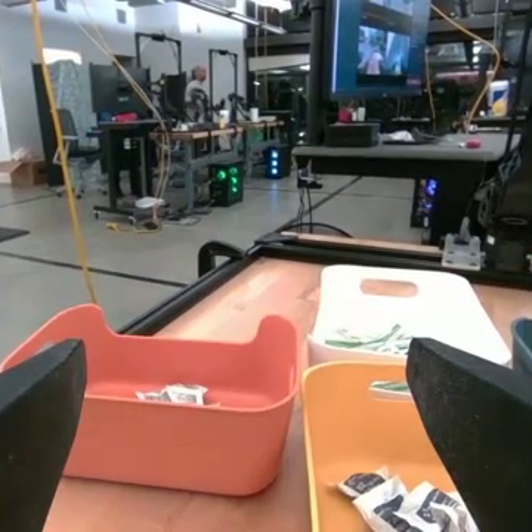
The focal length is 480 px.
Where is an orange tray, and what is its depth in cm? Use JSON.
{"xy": [152, 444], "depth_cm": 30.0}
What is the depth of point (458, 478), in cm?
8.9
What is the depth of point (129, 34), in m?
4.561
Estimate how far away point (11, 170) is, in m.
4.775
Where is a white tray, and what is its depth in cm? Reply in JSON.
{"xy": [441, 312], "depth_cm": 44.5}
